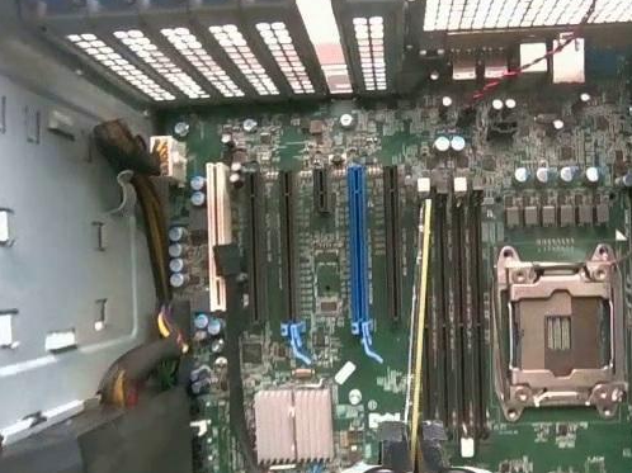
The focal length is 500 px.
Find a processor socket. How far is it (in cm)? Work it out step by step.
Location: (561, 312)
Edges: (555, 263), (561, 405)
Apparent size = sqrt((561 - 555)^2 + (405 - 263)^2) = 142 px
Real size: about 8.3 cm
Distance from the camera = focal length * real size / apparent size = 500 * 8.3 / 142 = 29.2 cm
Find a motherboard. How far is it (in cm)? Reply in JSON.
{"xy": [566, 346], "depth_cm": 29.3}
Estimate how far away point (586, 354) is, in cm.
29.2
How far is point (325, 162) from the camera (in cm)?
30.0
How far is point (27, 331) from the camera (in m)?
0.195
